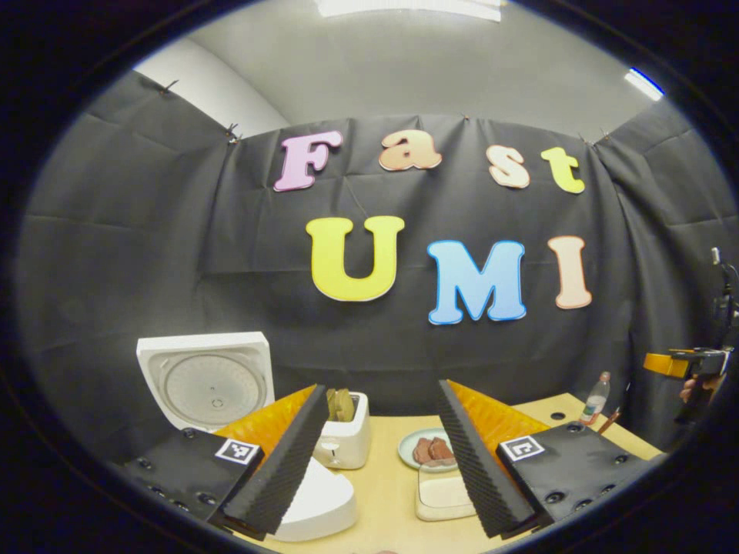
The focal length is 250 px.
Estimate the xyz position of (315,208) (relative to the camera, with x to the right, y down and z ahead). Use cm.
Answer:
(-21.7, -31.0, 92.6)

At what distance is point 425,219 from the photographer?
0.855 metres

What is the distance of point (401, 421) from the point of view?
0.724 meters

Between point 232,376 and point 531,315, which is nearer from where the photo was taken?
point 232,376

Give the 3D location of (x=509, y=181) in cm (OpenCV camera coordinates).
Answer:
(55.5, -43.8, 79.6)

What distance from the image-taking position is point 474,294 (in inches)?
31.36

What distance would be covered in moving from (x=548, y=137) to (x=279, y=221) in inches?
51.90

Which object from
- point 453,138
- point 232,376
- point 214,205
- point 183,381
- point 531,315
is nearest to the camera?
point 183,381

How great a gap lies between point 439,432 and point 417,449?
4.58 inches

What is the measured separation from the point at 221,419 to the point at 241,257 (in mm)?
742

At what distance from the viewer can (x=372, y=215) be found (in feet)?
2.927

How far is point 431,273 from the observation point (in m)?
0.828

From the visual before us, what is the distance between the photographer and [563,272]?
2.311 ft

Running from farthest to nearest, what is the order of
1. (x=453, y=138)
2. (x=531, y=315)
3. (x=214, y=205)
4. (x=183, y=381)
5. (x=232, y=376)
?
(x=214, y=205) → (x=453, y=138) → (x=531, y=315) → (x=232, y=376) → (x=183, y=381)

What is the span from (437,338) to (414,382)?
8.22 inches

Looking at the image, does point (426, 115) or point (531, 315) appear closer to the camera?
point (531, 315)

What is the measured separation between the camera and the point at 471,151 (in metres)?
0.829

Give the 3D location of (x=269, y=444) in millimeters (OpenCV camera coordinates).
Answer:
(-43, 79, 74)

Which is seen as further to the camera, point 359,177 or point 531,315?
point 359,177

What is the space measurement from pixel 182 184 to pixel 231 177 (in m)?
0.291

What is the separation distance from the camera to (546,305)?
2.390 ft

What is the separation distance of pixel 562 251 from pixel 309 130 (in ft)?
4.152

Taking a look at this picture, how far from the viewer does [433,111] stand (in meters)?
2.016
